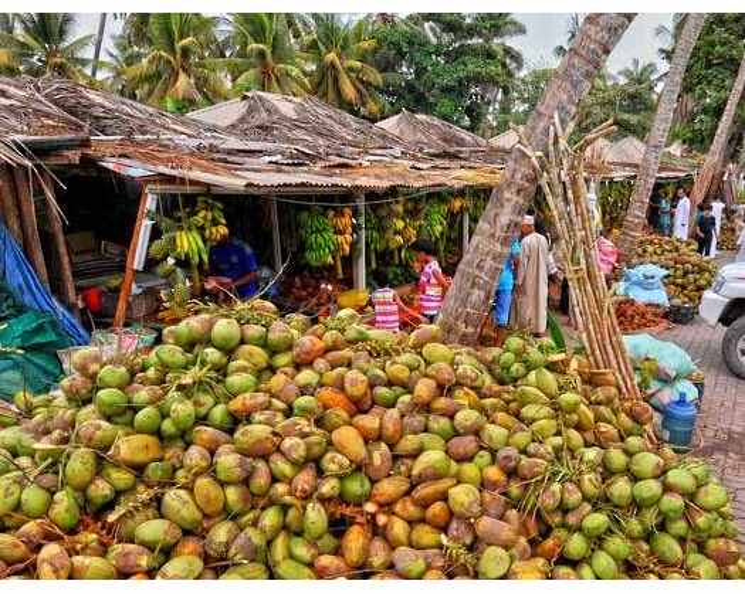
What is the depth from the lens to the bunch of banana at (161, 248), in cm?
611.7
